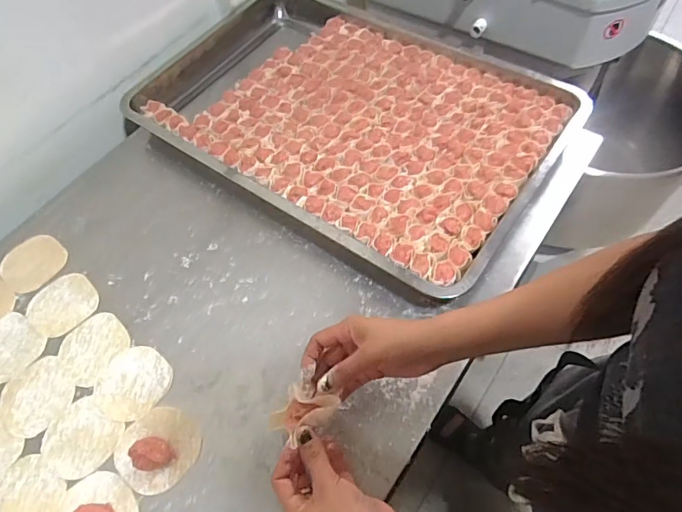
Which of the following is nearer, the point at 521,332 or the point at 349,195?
the point at 521,332

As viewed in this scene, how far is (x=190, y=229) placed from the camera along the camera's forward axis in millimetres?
637

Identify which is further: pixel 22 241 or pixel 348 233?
pixel 22 241

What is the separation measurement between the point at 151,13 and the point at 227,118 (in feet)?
0.724

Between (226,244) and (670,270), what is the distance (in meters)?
0.499

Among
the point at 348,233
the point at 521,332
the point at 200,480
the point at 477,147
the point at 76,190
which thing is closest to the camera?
the point at 521,332

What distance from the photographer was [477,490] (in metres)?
1.143

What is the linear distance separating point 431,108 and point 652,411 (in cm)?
54.7

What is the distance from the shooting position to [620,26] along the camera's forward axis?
74.7cm

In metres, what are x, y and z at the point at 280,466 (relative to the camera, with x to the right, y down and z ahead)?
(-0.054, 0.187, 0.416)

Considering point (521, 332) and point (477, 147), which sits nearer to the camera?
point (521, 332)

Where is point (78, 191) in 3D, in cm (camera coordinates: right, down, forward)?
(-39.8, -9.8, 70.6)

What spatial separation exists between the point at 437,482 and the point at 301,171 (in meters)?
0.907

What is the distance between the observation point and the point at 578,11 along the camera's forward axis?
0.731m

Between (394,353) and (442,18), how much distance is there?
2.400 ft

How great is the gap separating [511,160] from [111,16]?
2.006 ft

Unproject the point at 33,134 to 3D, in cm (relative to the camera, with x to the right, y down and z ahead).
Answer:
(-44.9, -17.6, 67.9)

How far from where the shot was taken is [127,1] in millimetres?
697

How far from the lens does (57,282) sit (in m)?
0.599

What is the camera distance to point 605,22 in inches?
29.14

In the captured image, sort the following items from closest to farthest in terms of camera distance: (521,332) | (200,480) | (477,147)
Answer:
(521,332) < (200,480) < (477,147)

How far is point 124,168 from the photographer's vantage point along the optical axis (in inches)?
28.57

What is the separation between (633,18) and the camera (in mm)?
743
